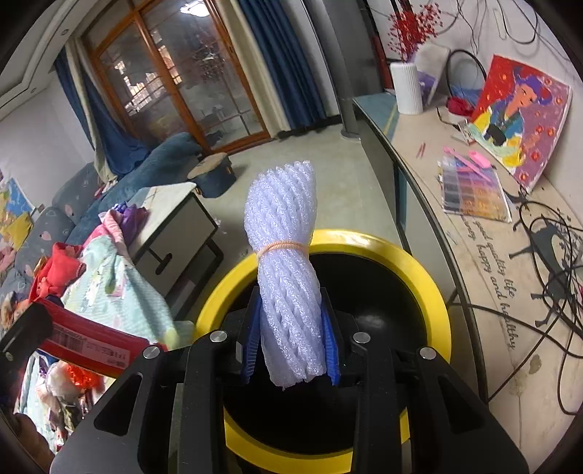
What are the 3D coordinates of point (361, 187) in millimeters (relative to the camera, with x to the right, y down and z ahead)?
(386, -280, 1133)

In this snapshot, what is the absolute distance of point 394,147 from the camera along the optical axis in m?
0.506

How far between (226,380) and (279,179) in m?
0.125

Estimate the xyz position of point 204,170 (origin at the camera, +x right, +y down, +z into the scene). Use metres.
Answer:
(-0.599, -0.484, 1.446)

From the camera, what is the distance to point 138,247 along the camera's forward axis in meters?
0.669

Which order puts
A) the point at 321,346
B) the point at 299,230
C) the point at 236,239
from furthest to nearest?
the point at 236,239 → the point at 299,230 → the point at 321,346

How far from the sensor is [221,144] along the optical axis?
7.606ft

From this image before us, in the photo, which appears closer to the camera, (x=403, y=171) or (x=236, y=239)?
(x=403, y=171)

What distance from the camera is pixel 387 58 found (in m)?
1.065

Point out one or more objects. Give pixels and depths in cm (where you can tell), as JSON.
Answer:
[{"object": "cluttered bench", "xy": [485, 255]}, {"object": "yellow-rimmed bin", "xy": [430, 288], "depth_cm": 17.5}]

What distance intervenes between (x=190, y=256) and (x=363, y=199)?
856 millimetres

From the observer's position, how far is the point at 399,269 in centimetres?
20.9

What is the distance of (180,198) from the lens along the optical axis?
2.606 feet

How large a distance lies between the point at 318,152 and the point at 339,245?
1.445 meters

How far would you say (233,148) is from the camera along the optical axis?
2.180m

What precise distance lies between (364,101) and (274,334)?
3.496 feet

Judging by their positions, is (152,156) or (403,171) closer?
(403,171)

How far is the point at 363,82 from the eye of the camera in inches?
47.42
